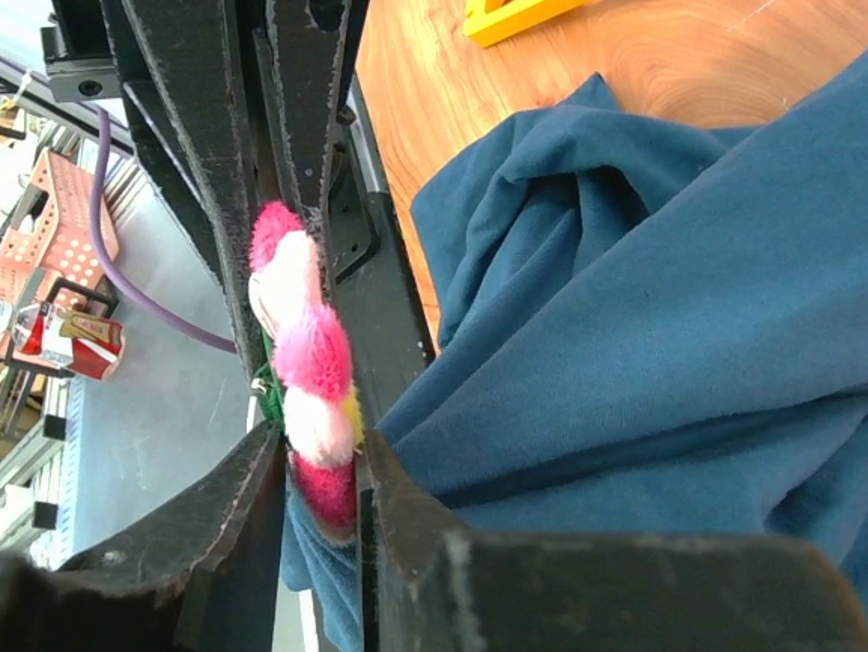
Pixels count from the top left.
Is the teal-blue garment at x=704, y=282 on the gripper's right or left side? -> Right.
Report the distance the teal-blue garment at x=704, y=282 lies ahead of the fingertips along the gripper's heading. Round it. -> 3 cm.
